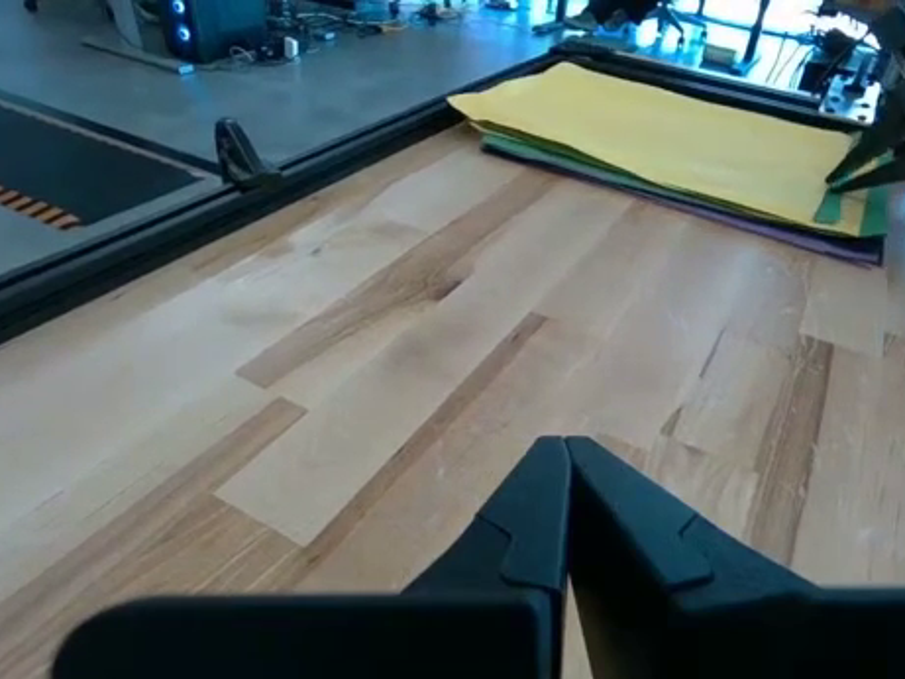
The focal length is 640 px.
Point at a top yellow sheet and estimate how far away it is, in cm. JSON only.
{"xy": [735, 156], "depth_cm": 55.1}
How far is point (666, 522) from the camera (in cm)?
7.4
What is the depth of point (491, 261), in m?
0.39
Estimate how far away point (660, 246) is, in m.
0.42
